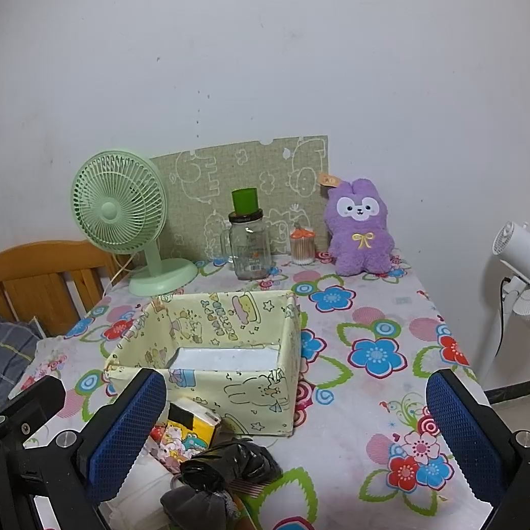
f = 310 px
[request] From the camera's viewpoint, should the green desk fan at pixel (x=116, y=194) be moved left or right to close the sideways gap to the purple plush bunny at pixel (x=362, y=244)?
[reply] right
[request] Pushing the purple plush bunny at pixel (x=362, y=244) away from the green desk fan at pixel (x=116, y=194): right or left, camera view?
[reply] right
